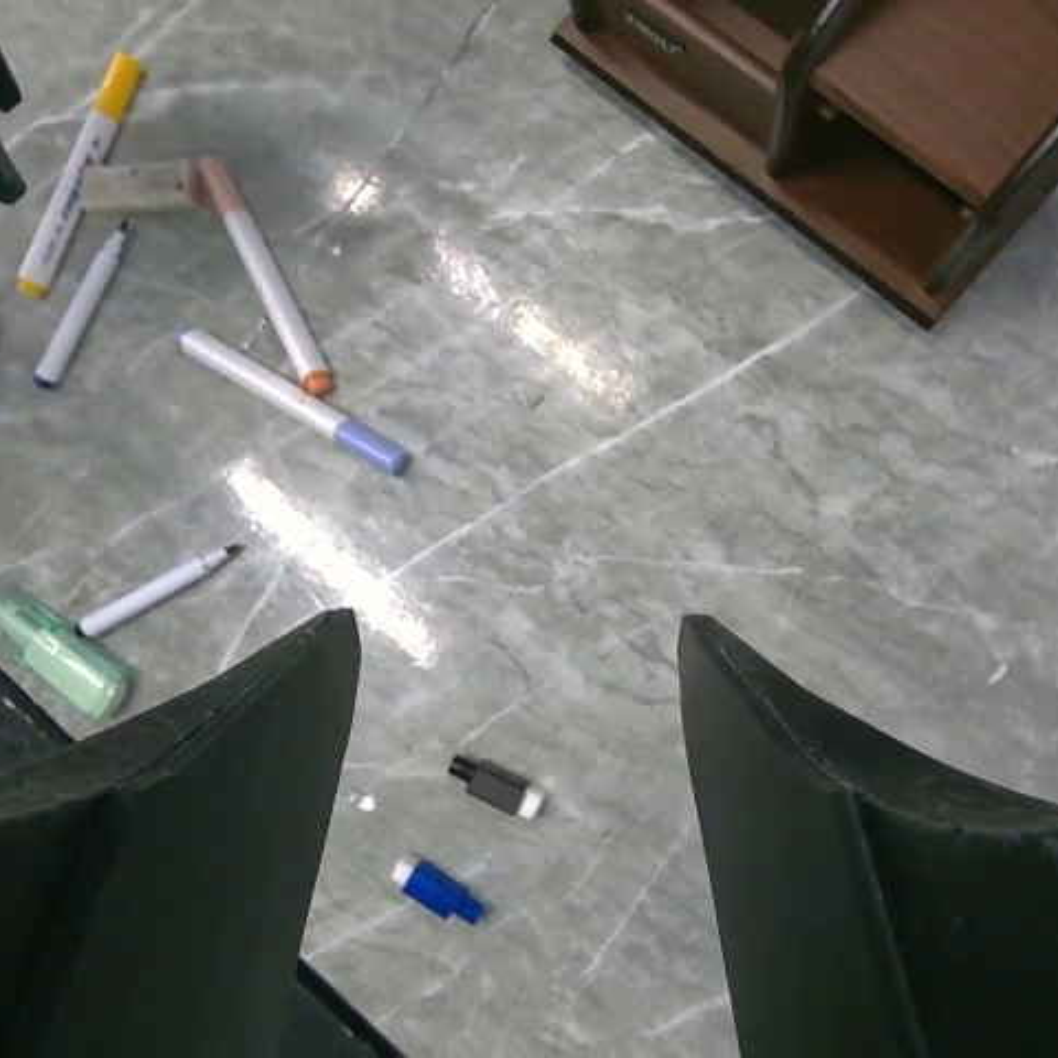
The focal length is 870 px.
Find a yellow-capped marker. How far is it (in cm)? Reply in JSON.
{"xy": [117, 89], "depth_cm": 40.9}
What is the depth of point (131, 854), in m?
0.071
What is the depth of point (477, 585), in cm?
37.2
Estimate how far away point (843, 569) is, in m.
0.346
